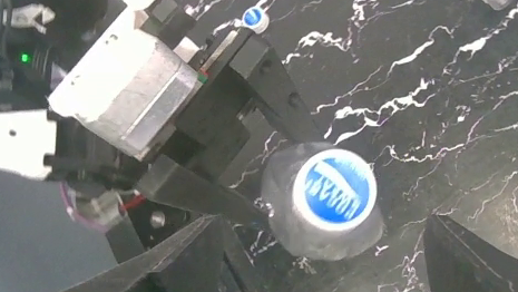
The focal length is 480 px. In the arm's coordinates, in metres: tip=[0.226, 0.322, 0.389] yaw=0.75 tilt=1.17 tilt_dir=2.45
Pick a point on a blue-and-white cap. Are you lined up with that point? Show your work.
Blue-and-white cap: pixel (333, 185)
Spot straight below the gripper: (339, 229)
Error right in the image ≈ -0.001 m
Error up in the image ≈ 0.016 m
Image right, in the arm's axes = (cos(yaw), sin(yaw)) = (cos(0.75), sin(0.75)) = (0.732, 0.682)
Image up, in the arm's axes = (-sin(yaw), cos(yaw)) = (-0.682, 0.732)
Move = error right × image right + error up × image up = -0.001 × (0.732, 0.682) + 0.016 × (-0.682, 0.732) = (-0.012, 0.011) m
Goal = tip + move = (0.226, 0.322) + (-0.012, 0.011) = (0.214, 0.333) m
Distance to move = √((-0.012)² + 0.011²) = 0.016 m
Lined up (within 0.02 m)? 0.016 < 0.02, so yes
